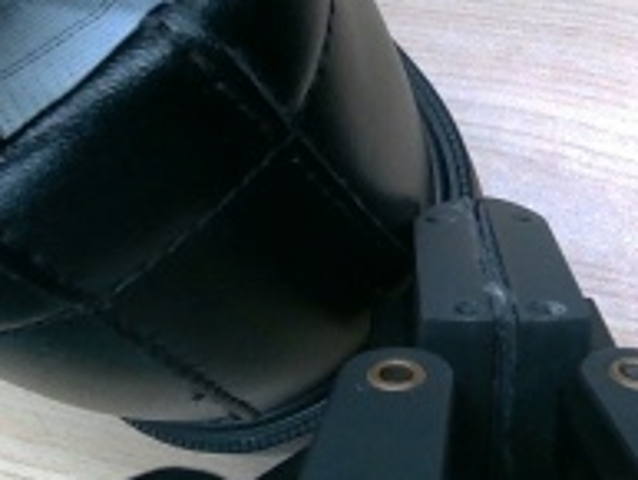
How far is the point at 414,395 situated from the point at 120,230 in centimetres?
3.5

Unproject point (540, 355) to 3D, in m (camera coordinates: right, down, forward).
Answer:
(0.024, 0.013, 0.076)

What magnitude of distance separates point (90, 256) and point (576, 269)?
0.097 m

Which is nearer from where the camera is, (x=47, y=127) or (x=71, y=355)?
(x=47, y=127)

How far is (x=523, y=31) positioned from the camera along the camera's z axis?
0.152 metres

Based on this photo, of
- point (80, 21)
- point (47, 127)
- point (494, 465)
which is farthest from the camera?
point (80, 21)

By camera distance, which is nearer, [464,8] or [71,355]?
[71,355]

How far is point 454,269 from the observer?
8.5 centimetres

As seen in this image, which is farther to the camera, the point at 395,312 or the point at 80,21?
the point at 80,21

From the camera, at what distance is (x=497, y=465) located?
80 mm

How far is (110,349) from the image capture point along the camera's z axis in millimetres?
93

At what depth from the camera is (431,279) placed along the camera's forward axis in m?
0.084

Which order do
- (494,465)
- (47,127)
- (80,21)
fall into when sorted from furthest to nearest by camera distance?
(80,21) > (494,465) > (47,127)

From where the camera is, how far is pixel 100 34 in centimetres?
17.3

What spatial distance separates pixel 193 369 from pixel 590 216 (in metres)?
0.084

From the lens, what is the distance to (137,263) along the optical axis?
0.083 m

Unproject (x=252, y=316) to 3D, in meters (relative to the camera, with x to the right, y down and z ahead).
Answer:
(-0.009, 0.010, 0.101)

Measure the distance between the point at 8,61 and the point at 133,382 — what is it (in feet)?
0.345

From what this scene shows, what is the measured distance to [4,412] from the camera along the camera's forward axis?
6.47 inches

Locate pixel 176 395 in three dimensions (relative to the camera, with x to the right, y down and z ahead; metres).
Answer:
(-0.020, 0.023, 0.109)

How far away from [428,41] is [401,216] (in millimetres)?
77

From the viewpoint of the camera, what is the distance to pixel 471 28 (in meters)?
0.156

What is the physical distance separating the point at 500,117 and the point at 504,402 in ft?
0.284
